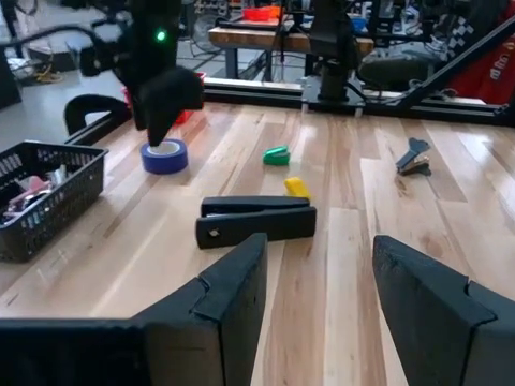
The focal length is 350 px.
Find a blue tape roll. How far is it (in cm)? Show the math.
Location: (164, 158)
Edges: (142, 158), (187, 154)
Apparent size = sqrt((187 - 142)^2 + (158 - 154)^2) = 45 px
True size: about 5.8 cm
Distance = focal length * true size / apparent size = 350 * 5.8 / 45 = 45.1 cm
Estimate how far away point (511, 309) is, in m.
0.06
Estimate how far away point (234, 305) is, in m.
0.07
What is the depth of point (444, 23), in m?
1.68
